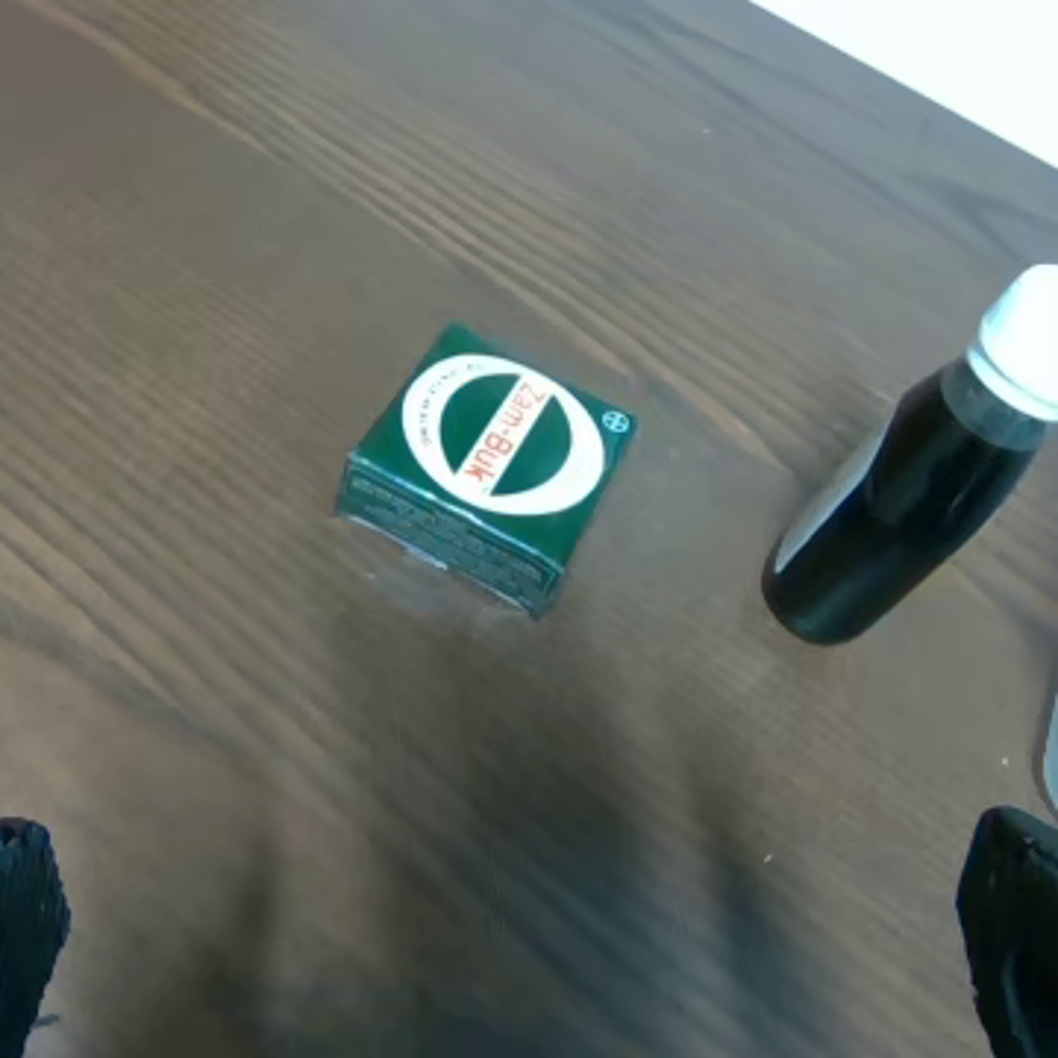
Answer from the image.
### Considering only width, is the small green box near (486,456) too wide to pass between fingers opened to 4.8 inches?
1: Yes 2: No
2: No

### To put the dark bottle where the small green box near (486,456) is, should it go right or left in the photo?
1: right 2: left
2: left

